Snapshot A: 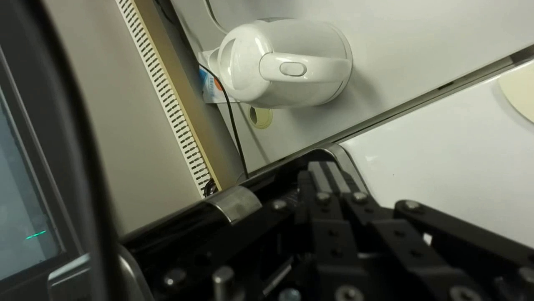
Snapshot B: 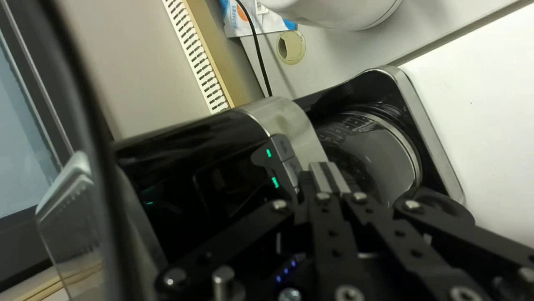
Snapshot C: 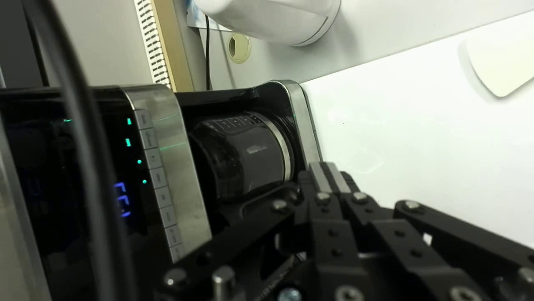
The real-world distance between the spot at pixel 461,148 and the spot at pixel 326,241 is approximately 0.33 m.
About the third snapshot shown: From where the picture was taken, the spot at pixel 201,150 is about 0.33 m away.
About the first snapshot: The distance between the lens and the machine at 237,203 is 0.28 m.
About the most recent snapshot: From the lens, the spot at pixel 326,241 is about 0.09 m away.
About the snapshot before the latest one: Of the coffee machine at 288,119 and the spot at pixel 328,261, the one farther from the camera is the coffee machine at 288,119.
